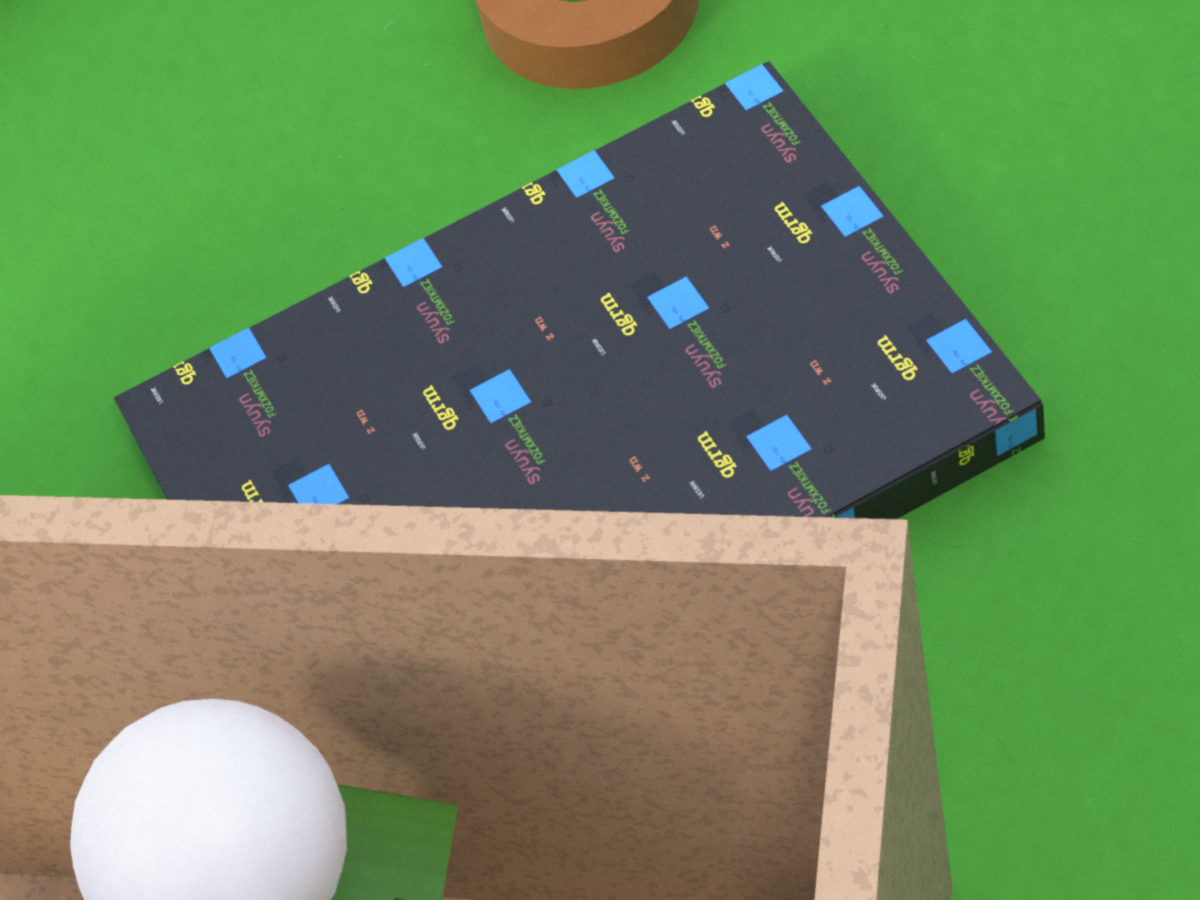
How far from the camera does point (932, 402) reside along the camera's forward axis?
760 mm

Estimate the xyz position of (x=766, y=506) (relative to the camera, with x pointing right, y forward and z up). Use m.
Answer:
(0.044, 0.750, -0.015)

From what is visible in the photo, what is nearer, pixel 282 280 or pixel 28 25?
pixel 282 280

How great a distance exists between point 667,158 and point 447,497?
0.412ft

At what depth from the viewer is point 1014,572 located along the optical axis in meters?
0.747

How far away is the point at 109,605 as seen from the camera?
610 millimetres

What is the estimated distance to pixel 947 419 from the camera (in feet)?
2.482

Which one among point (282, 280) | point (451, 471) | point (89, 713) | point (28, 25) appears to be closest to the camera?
point (89, 713)

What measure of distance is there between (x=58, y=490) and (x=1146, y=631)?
30.5 centimetres

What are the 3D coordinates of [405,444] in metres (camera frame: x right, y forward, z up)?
(-0.053, 0.779, 0.002)

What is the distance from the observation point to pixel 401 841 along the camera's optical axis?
62.1cm

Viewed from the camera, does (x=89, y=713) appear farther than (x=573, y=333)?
No

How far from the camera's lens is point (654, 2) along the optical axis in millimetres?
853

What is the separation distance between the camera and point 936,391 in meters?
0.762

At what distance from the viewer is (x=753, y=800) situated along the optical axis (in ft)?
2.128

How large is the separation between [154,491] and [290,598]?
0.217m

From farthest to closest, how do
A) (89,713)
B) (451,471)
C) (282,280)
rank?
(282,280) → (451,471) → (89,713)

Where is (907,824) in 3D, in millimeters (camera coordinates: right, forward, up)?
(62, 576, -75)

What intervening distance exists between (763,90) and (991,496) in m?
0.147

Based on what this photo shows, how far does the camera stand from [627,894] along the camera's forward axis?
70.1 cm

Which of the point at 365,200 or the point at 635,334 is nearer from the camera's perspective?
the point at 635,334

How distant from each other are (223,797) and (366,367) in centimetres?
24.6

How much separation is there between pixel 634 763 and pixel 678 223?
21.4 centimetres
